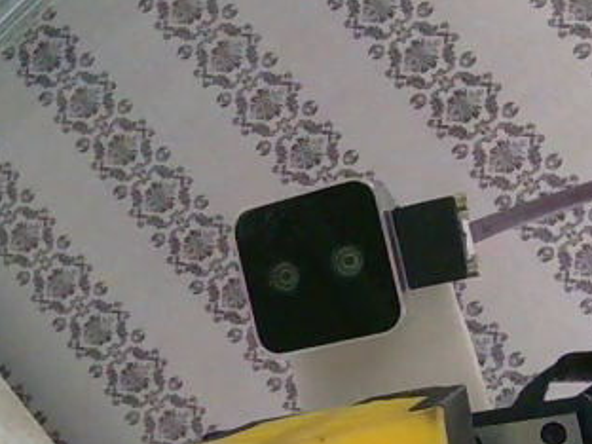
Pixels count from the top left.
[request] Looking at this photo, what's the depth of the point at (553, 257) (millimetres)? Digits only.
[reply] 682
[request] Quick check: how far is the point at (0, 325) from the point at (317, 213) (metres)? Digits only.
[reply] 0.621
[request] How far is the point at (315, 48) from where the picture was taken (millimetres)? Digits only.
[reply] 712
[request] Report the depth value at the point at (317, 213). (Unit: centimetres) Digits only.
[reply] 20.2
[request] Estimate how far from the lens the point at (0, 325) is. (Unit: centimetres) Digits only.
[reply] 73.3
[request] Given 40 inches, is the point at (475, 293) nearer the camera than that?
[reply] Yes
